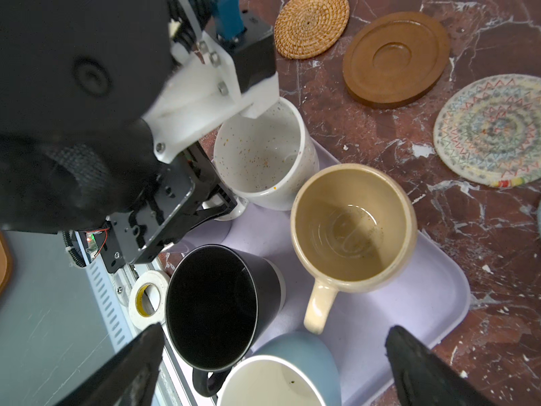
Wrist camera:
Would someone who claims the beige mug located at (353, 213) lies right of the image centre be mistaken?
no
To hide the beige mug, which half of the photo should you cover, the left or right?
right
